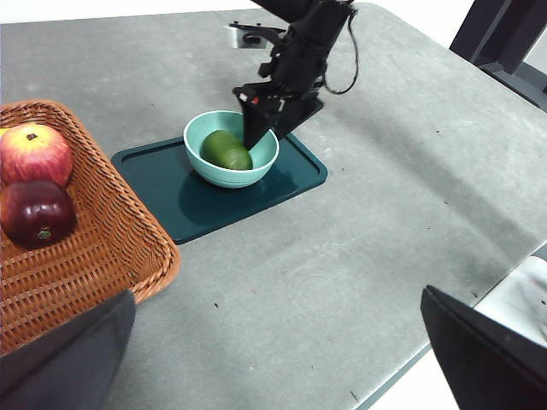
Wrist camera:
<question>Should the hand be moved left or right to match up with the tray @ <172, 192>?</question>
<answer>left</answer>
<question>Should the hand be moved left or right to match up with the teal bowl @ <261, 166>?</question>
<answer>left</answer>
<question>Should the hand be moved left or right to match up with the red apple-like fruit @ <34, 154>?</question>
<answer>left</answer>
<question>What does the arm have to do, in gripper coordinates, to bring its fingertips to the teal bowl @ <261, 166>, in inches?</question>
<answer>1.0 left, 2.0 down, 14.2 forward</answer>
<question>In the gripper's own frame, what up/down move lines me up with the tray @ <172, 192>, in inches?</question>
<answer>3.3 down</answer>
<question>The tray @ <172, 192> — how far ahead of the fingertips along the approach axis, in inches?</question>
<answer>14.0</answer>
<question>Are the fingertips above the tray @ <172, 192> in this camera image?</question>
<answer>no</answer>
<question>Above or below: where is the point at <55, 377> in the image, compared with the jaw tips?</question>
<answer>below</answer>
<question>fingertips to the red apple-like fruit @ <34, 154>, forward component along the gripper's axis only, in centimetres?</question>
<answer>27.3</answer>
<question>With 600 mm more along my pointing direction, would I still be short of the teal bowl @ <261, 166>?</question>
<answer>no</answer>
